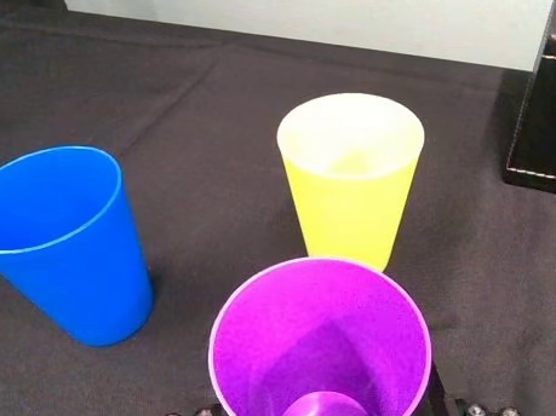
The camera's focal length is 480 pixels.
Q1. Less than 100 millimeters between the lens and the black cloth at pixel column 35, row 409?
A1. No.

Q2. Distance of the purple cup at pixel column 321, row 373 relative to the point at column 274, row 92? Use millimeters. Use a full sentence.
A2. The 3D distance between the point at column 274, row 92 and the purple cup at pixel column 321, row 373 comes to 260 millimeters.

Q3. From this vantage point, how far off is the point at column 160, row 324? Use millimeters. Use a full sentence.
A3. From where the picture was taken, the point at column 160, row 324 is about 244 millimeters away.

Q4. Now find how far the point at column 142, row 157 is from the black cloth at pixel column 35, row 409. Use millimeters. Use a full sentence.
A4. A string stretched from the black cloth at pixel column 35, row 409 to the point at column 142, row 157 would measure 184 millimeters.

